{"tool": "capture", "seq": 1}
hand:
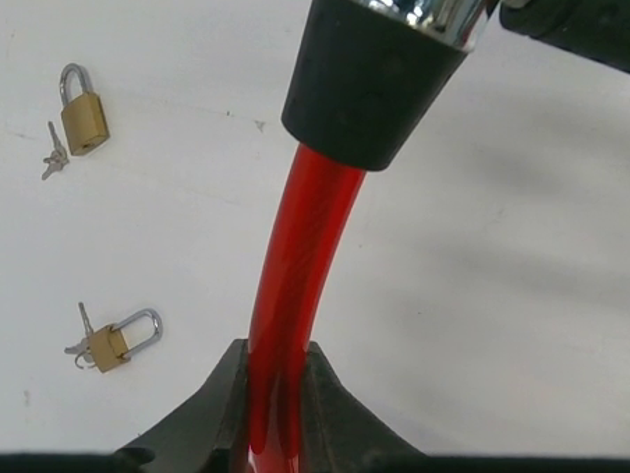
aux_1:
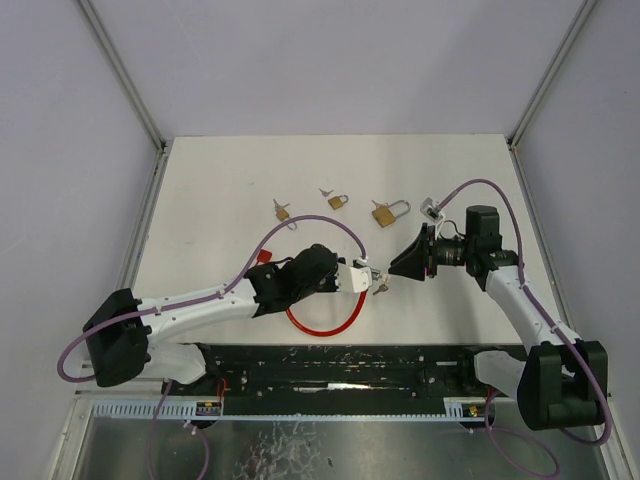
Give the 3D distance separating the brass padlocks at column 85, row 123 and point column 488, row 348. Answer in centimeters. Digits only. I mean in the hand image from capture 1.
28.7
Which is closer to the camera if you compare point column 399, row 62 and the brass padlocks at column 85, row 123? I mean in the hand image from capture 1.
point column 399, row 62
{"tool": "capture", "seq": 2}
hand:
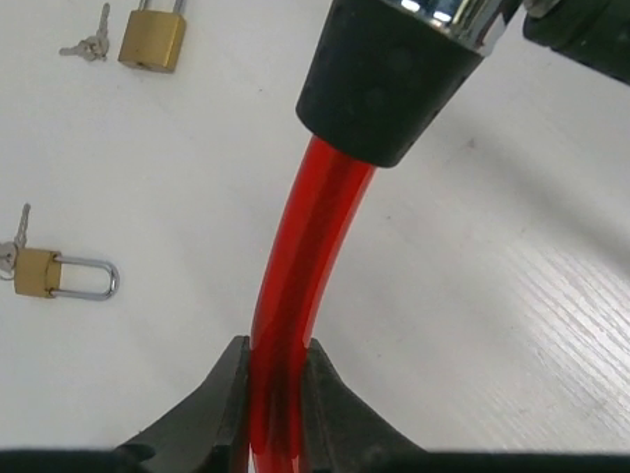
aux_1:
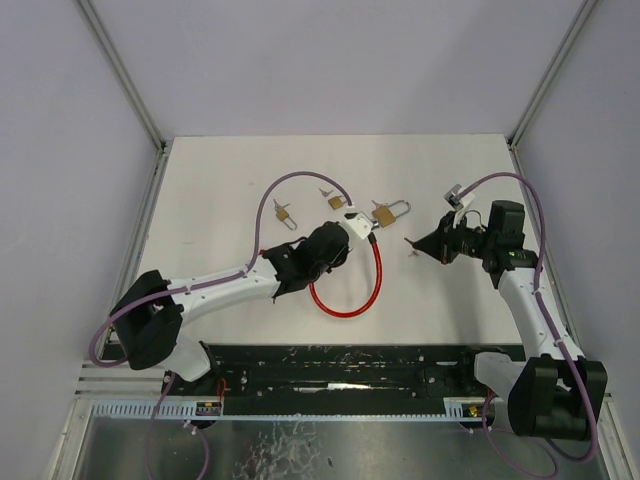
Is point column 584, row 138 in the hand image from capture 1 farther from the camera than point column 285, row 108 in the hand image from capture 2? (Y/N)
N
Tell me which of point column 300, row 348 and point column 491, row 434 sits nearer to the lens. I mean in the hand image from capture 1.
point column 300, row 348
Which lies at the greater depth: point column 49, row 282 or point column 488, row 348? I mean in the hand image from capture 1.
point column 49, row 282
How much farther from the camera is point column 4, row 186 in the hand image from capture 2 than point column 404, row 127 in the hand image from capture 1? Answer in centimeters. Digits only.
27.8
